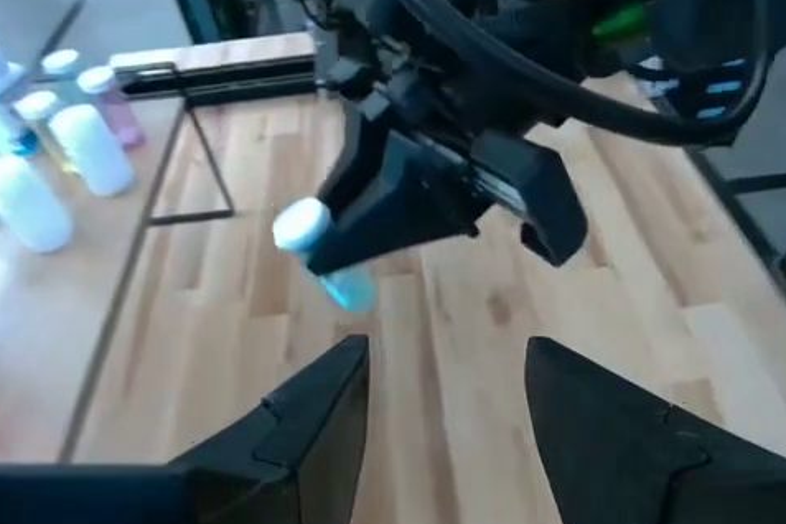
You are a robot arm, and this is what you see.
[request] How far laterally do the gripper fingers have to travel to be aligned with the white bottle at <81, 132>?
[reply] 0.239 m left
[request] How far forward of the tool tip is the white bottle at <81, 132>, along the tool axis?
[reply] 0.281 m
[request] How far left or right should I steer the arm to line up with the small pink bottle at <96, 81>?
[reply] 0.249 m left
[request] Please tell me how far I should go up or down in the gripper's own frame to center on the small pink bottle at <96, 81>.
[reply] 0.053 m up
[request] wrist cam: the white bottle at <81, 132> above or below the jaws' center line, how far
[reply] 0.020 m up
[request] How much farther forward along the gripper's axis is the small pink bottle at <96, 81> than the fingertips?
[reply] 0.329 m
